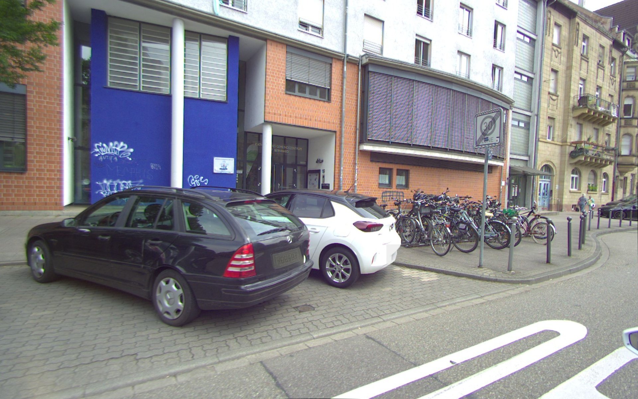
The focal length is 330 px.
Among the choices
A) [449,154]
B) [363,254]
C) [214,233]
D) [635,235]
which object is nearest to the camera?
[214,233]

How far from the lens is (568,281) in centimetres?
575

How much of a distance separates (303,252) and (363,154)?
12.6m

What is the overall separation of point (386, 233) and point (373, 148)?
11820 mm

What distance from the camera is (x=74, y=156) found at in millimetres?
12751

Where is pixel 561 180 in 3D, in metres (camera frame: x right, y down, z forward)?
(19.97, -1.74, 27.21)

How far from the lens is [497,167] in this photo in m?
23.0

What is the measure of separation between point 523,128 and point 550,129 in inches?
135

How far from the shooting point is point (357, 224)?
5.06 meters

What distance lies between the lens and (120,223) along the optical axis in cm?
391

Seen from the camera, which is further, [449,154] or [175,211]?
[449,154]

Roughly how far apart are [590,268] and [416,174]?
1219 cm

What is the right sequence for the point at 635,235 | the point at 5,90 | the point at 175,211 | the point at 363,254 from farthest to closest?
1. the point at 635,235
2. the point at 5,90
3. the point at 363,254
4. the point at 175,211

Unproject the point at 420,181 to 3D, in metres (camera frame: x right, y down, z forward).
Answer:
(5.77, -1.16, 18.99)

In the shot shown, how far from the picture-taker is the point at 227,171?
13547 mm

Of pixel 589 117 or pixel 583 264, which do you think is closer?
pixel 583 264

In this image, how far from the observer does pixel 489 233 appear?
864cm

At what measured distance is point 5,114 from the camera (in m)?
9.70

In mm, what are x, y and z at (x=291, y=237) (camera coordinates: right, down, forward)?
(-375, 439, 4147)

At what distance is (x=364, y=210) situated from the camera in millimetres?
5134

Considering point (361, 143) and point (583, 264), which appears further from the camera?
point (361, 143)

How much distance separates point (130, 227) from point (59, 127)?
934 cm

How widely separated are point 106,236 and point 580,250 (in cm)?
1053
